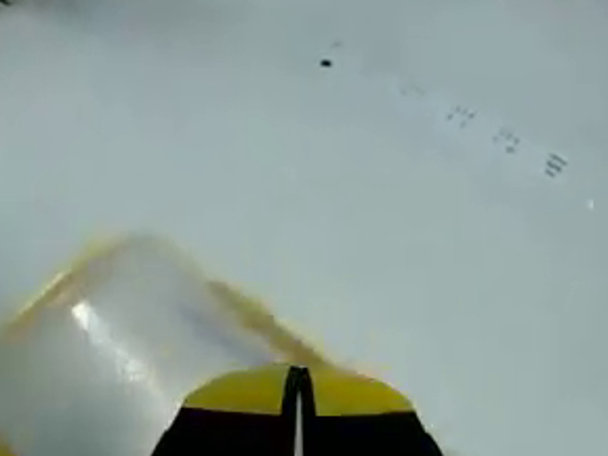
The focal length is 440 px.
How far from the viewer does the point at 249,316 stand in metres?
0.23

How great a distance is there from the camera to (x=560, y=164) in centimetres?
29.5

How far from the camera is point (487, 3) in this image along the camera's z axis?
0.46 metres

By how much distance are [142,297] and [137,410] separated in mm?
65

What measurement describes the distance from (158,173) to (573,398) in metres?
0.29

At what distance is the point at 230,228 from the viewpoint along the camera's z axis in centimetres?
26.3

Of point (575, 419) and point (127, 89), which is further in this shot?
point (127, 89)

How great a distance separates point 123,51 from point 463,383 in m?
0.40

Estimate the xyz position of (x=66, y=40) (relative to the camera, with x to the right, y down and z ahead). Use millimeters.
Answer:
(-262, -198, 406)

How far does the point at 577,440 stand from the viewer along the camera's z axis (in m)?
0.18

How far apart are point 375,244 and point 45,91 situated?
326 mm

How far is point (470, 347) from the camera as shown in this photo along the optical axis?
218 millimetres

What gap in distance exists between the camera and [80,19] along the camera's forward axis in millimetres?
437

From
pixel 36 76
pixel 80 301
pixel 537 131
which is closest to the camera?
pixel 80 301

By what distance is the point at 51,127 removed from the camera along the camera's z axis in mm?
319

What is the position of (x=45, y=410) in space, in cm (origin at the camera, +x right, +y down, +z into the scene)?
(-13.3, 10.1, 19.1)

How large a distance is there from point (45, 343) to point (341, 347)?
0.16m

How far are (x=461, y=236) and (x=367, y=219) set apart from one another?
0.06m

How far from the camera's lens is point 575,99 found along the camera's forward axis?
347mm

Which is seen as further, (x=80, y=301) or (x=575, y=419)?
(x=80, y=301)

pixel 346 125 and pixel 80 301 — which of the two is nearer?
pixel 80 301

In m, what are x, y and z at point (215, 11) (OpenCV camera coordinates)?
(-0.095, -0.231, 0.430)

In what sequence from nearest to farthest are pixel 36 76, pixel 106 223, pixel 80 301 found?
1. pixel 80 301
2. pixel 106 223
3. pixel 36 76
